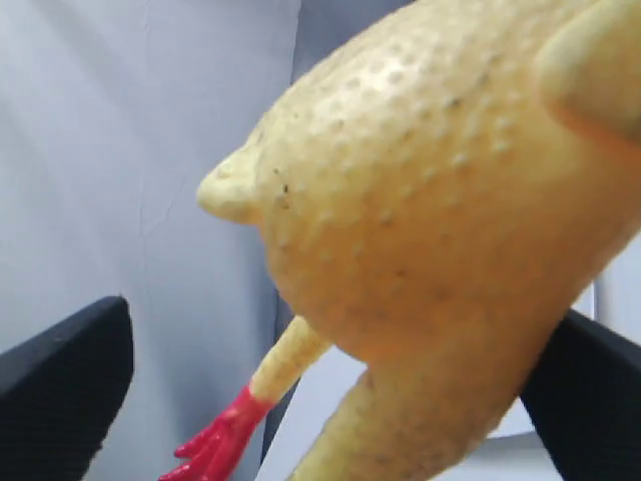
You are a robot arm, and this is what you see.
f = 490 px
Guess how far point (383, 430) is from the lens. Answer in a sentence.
Its depth is about 3.4 inches.
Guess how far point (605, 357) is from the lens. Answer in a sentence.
Its depth is about 3.4 inches.
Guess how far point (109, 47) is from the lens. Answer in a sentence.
Its depth is about 27.0 inches.
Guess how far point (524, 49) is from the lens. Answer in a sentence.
Its depth is about 2.8 inches.
